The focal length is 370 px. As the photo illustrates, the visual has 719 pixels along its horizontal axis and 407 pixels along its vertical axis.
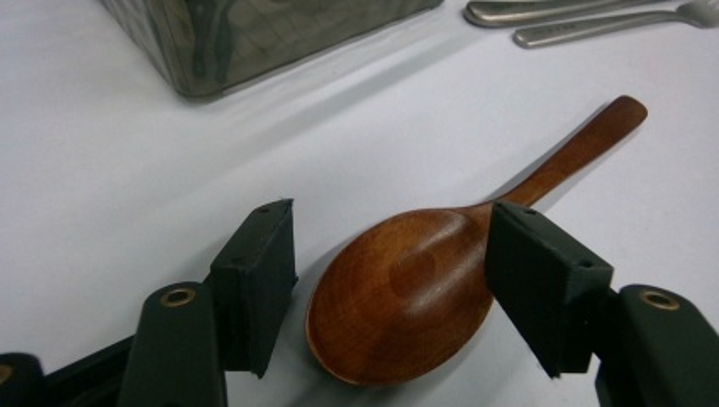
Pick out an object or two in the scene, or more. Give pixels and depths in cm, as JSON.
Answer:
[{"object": "wooden spoon", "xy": [407, 297], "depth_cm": 8.7}]

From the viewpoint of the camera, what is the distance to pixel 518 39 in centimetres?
19.1

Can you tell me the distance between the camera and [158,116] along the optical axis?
0.446 ft

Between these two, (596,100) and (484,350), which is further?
(596,100)

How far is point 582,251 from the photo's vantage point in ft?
0.230

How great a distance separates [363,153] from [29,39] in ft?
0.456

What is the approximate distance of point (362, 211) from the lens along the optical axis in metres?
0.129

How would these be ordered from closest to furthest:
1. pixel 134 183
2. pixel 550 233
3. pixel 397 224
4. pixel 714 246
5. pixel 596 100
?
pixel 550 233
pixel 397 224
pixel 134 183
pixel 714 246
pixel 596 100

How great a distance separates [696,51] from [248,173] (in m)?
0.264

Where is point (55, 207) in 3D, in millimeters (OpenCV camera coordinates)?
(-95, 1, 113)

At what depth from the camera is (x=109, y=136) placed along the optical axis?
5.06 inches

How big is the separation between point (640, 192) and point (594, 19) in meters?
0.119

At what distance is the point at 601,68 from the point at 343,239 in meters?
0.172

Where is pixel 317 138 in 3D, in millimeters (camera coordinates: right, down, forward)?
(-16, -25, 142)

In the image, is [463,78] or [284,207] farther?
[463,78]

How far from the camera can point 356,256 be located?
3.63 inches

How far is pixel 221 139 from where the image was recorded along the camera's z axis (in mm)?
135

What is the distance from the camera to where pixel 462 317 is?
0.089m
